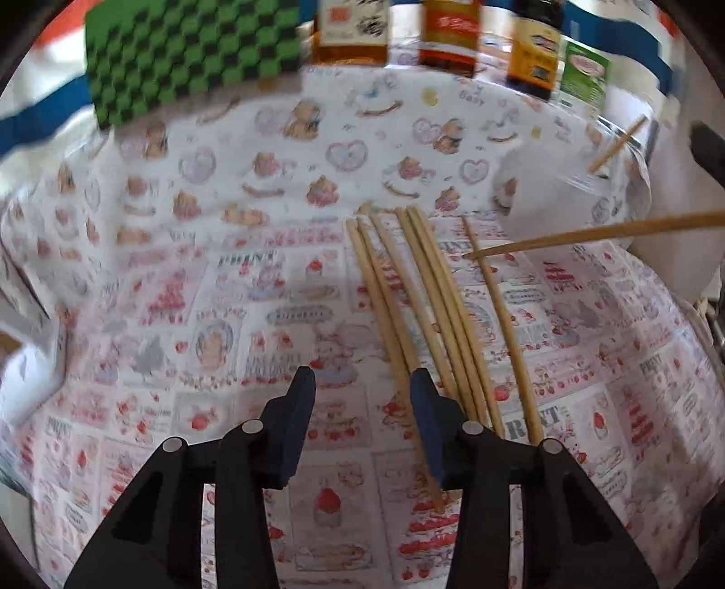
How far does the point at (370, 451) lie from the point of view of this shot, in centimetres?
12.4 centimetres
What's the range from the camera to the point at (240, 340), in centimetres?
16.7 centimetres
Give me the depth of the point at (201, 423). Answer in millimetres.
127 millimetres
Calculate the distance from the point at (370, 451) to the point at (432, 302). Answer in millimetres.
107 millimetres
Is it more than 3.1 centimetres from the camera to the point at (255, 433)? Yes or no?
yes
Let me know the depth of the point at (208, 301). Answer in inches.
7.4 inches
